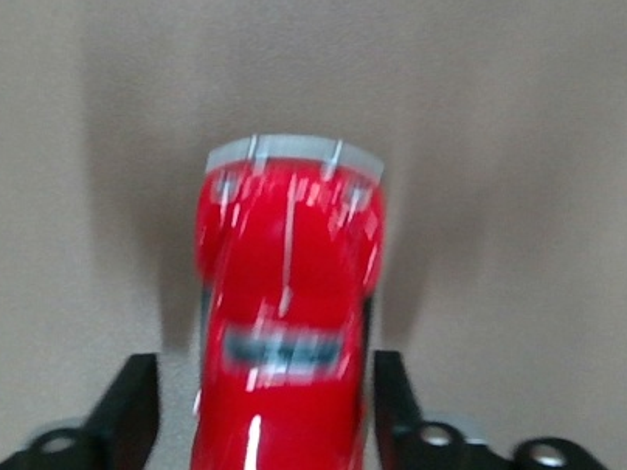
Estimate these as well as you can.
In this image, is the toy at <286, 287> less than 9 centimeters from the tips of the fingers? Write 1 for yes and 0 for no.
1
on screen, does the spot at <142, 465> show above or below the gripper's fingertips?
below
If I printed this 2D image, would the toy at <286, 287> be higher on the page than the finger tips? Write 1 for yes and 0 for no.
1
